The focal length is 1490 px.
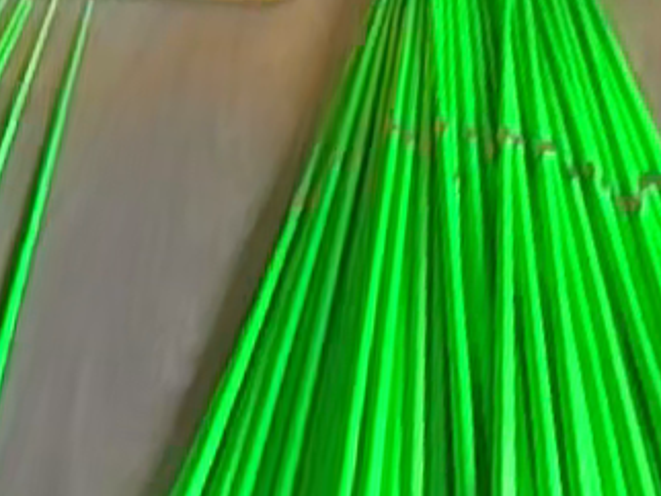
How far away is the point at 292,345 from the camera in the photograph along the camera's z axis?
0.643 m

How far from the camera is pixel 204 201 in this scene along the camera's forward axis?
2.553 ft

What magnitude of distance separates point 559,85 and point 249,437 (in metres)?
0.333

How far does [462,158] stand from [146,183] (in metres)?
0.172

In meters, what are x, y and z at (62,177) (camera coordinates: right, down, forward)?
(-0.147, -0.039, 0.809)

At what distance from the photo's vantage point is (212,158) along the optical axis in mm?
822

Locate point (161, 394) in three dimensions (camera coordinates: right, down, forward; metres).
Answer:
(-0.073, 0.063, 0.638)

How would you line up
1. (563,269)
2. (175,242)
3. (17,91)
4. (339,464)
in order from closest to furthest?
(339,464)
(563,269)
(175,242)
(17,91)

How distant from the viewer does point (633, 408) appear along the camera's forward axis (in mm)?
591

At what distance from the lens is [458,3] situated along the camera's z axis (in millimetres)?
939

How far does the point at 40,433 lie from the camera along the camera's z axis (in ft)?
2.017

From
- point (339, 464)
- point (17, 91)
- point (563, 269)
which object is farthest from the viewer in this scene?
point (17, 91)

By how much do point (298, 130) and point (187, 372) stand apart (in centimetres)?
23.4

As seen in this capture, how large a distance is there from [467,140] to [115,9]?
346 mm

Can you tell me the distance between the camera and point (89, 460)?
60.1cm

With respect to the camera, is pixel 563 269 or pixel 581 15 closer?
pixel 563 269

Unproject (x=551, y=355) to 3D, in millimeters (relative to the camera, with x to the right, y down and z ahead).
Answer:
(87, 43, 608)

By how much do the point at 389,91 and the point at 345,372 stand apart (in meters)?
0.258

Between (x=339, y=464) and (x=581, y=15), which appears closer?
(x=339, y=464)

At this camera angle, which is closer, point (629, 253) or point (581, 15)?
point (629, 253)

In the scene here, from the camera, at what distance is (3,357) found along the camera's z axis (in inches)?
26.22

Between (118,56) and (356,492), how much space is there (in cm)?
48.1

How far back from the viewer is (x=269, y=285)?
0.693 m
